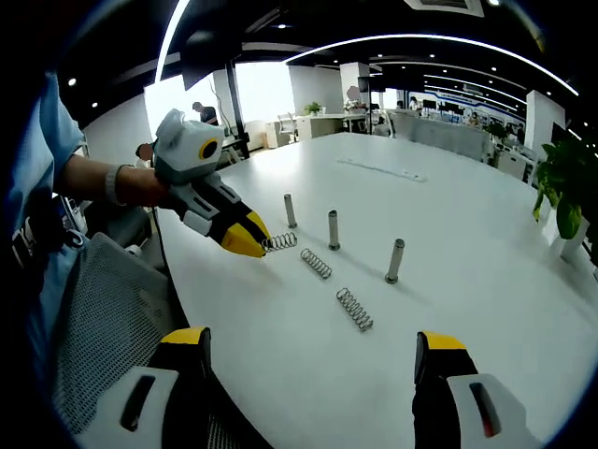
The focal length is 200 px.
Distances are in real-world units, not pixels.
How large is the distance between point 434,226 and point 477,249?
0.090 meters

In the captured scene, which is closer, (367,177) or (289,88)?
(367,177)

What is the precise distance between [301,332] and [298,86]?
17.377 feet

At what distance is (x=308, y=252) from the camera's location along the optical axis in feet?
0.905

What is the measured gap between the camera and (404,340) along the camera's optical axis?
161mm

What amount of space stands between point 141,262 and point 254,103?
4.662m

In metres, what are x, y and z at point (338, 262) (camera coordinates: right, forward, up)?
(0.042, 0.261, -0.033)

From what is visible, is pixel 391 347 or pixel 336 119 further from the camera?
pixel 336 119

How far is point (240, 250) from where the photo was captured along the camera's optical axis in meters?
0.205

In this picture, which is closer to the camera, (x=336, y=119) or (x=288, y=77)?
(x=336, y=119)

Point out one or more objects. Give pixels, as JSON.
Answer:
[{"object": "mesh chair", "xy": [104, 319]}]

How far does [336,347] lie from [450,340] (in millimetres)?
117

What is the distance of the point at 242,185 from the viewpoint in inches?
21.25

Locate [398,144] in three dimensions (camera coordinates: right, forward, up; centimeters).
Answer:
(43.8, 80.6, 44.8)

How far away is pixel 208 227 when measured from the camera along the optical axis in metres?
0.187

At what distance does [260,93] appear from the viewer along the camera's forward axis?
11.612 feet

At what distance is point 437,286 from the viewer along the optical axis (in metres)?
0.202

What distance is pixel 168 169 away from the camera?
0.165 m
